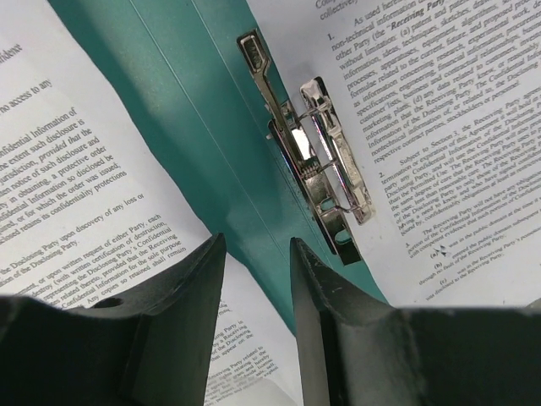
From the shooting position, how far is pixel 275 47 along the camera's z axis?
0.14 m

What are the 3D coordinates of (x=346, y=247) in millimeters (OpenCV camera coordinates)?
(41, 23, 178)

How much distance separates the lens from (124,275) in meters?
0.17

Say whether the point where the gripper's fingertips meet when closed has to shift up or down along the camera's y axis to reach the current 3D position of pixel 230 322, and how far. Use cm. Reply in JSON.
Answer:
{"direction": "down", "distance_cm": 5.1}

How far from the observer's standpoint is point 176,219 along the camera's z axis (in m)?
0.16

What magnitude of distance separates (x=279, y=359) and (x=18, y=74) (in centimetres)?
20.1

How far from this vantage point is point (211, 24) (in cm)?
13.1

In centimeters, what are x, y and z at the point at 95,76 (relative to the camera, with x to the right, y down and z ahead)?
(-7.0, -5.1, 13.1)

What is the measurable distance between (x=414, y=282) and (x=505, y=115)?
0.10 metres

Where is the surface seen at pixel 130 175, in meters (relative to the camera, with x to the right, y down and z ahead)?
(-0.063, -0.013, 0.149)

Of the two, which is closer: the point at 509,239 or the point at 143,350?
the point at 143,350

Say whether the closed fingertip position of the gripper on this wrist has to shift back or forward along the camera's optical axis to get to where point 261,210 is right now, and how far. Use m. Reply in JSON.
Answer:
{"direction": "forward", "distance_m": 0.019}

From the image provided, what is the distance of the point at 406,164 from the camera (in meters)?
0.17

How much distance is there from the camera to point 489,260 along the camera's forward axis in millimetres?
209

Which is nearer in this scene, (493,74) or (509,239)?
(493,74)

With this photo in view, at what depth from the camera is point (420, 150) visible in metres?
0.17

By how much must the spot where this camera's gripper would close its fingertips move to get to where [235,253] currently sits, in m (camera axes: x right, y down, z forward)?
(-0.012, 0.008, 0.026)

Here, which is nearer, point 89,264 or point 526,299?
point 89,264

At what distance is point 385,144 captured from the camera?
0.16m

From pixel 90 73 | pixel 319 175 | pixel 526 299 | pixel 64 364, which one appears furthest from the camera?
pixel 526 299

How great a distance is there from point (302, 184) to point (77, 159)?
3.92 inches

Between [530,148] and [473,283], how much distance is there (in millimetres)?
90

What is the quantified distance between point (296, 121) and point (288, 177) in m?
0.03

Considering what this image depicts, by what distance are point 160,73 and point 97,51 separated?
2.4 cm

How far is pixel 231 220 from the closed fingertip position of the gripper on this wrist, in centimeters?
2.4

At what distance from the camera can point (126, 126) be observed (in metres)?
0.14

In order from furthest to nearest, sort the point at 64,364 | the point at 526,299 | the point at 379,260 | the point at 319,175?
the point at 526,299 > the point at 379,260 > the point at 319,175 > the point at 64,364
